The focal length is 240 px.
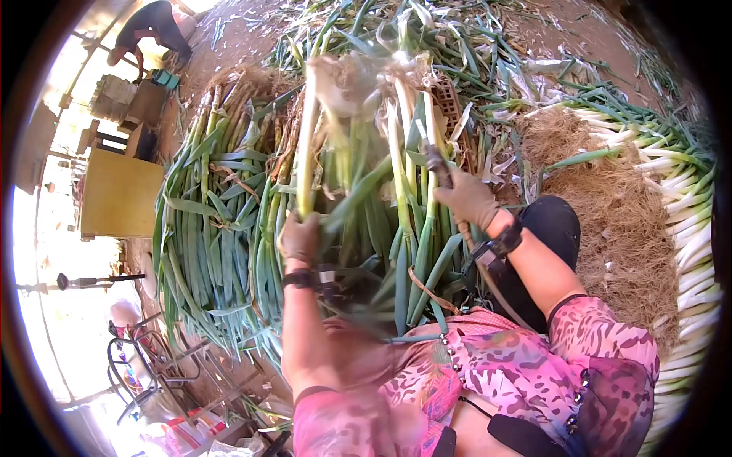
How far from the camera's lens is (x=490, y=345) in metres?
0.250

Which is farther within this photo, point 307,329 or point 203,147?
point 203,147

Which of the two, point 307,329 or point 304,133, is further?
point 304,133

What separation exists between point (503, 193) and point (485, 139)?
227mm

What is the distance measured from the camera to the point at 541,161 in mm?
714

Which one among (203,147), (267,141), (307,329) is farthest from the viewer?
(267,141)

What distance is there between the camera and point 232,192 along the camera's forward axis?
0.590m

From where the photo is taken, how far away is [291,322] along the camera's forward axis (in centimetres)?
36.7

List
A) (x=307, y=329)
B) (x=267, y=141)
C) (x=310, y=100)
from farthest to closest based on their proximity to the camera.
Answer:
(x=267, y=141), (x=310, y=100), (x=307, y=329)

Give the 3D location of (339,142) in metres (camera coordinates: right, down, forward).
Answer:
(-0.084, -0.231, 0.580)

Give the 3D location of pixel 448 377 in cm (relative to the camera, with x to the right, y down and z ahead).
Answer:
(9.5, 18.0, 23.6)

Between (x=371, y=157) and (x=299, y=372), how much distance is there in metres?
0.535

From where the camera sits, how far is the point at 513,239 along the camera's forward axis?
32.8cm

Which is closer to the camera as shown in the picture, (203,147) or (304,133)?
(304,133)

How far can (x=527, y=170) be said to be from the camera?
79.2 centimetres

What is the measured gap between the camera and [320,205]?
663 millimetres

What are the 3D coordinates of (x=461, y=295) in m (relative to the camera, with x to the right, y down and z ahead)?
(0.264, 0.191, 0.632)

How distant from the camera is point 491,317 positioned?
16.43 inches

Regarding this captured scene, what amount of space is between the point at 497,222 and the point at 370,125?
0.447 m

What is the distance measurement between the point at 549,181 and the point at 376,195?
27.95 inches

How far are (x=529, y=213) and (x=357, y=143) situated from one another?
480mm

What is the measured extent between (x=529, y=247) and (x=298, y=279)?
0.395 m

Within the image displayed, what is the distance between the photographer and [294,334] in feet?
1.167
